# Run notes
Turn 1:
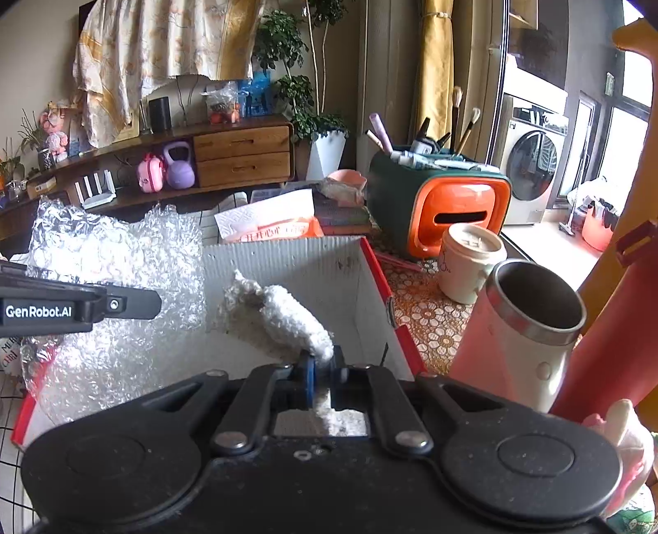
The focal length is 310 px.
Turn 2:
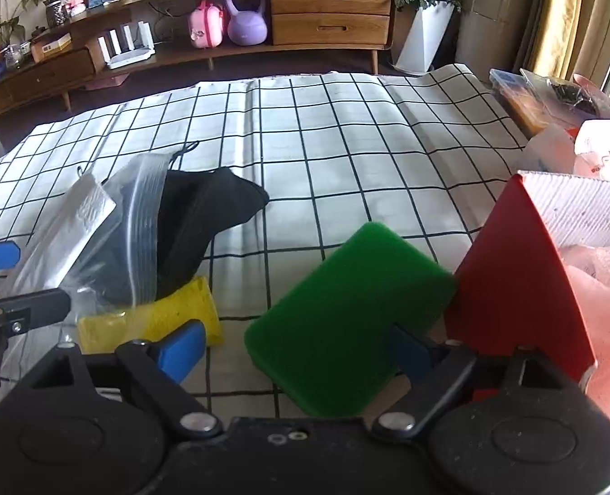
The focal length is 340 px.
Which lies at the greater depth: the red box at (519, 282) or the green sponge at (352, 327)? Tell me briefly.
Probably the green sponge.
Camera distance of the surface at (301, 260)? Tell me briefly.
Roughly 222 mm from the viewpoint.
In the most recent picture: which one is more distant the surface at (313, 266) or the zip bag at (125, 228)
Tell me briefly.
The surface at (313, 266), it's more distant.
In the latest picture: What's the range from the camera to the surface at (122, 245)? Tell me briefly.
157 mm, roughly.
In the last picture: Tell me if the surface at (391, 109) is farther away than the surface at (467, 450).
Yes.
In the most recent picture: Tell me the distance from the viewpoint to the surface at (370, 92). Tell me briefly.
I'd say 354 mm.
